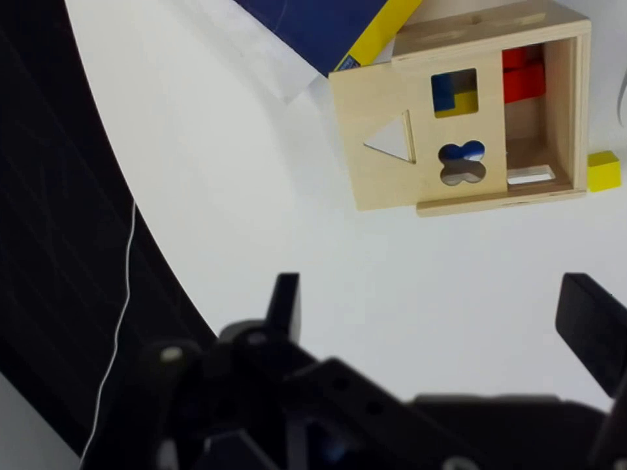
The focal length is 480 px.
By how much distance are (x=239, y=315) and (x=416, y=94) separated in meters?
0.452

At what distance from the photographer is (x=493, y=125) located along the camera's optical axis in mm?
391

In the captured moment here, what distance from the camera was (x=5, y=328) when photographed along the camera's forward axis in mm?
2072

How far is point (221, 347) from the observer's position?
0.119 metres

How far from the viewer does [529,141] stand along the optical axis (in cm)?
47.9

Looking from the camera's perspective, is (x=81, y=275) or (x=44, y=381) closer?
(x=81, y=275)

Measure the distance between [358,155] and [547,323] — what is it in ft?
1.297

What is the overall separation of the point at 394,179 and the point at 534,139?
0.529 feet

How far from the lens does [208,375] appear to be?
112mm

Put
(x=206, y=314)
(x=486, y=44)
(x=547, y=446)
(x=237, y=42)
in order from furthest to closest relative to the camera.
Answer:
(x=206, y=314), (x=237, y=42), (x=486, y=44), (x=547, y=446)

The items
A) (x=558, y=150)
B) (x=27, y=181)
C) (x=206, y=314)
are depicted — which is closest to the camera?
(x=558, y=150)

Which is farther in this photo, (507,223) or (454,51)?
(507,223)

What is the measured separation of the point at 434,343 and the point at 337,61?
42.6cm

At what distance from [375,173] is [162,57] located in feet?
0.904

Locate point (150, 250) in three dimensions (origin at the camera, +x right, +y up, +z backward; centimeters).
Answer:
(-57.5, -5.7, -172.7)

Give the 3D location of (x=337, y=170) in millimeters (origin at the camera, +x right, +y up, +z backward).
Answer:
(29, 77, -566)

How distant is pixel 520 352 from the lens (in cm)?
67.0

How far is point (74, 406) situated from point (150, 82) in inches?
86.49

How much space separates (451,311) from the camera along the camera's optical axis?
65.2cm

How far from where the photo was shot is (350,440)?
0.080 metres

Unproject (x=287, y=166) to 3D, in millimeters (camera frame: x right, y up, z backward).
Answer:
(-31, 82, -575)

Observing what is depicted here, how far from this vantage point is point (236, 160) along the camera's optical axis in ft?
1.910

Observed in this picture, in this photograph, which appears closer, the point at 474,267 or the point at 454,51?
the point at 454,51
